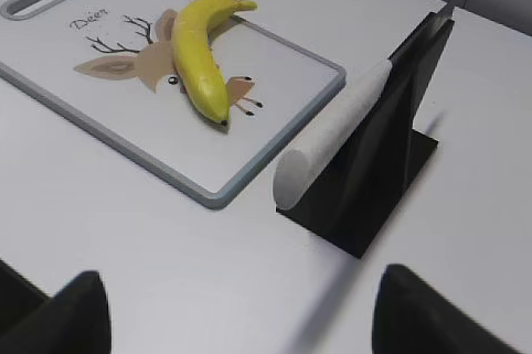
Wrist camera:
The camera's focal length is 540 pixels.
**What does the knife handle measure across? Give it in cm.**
2.2 cm

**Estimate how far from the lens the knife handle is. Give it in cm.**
28.8 cm

